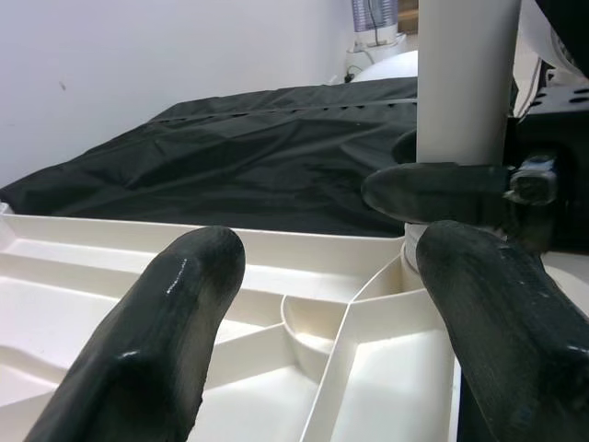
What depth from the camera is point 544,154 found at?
125 mm

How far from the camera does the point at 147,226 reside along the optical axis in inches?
10.73

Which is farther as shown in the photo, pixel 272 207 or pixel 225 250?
pixel 272 207

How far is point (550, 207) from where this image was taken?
12.1cm

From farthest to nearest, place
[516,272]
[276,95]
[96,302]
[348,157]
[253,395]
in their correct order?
1. [276,95]
2. [348,157]
3. [96,302]
4. [253,395]
5. [516,272]

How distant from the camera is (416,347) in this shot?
0.584 feet

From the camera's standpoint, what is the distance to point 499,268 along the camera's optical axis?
0.225 feet

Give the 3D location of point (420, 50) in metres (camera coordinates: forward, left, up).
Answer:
(0.137, -0.045, 0.063)

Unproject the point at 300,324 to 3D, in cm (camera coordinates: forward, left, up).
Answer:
(19.1, -0.2, -5.3)

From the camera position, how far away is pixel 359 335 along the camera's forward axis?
0.18 m

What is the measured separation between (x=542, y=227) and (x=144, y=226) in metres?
0.25

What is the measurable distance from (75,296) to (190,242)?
0.753ft

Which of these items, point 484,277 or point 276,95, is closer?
point 484,277

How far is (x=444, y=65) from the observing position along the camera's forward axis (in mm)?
132

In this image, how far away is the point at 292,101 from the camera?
20.84 inches

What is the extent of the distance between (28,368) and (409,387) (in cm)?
20.8

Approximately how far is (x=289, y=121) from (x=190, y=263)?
35.8 cm

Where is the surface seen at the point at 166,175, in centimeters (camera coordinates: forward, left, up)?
(36.8, 12.9, 4.5)

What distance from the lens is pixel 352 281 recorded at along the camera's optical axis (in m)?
0.21

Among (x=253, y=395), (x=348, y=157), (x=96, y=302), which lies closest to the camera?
(x=253, y=395)

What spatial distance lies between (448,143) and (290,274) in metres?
0.13

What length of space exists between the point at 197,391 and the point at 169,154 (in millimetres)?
363

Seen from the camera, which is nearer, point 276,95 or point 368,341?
point 368,341
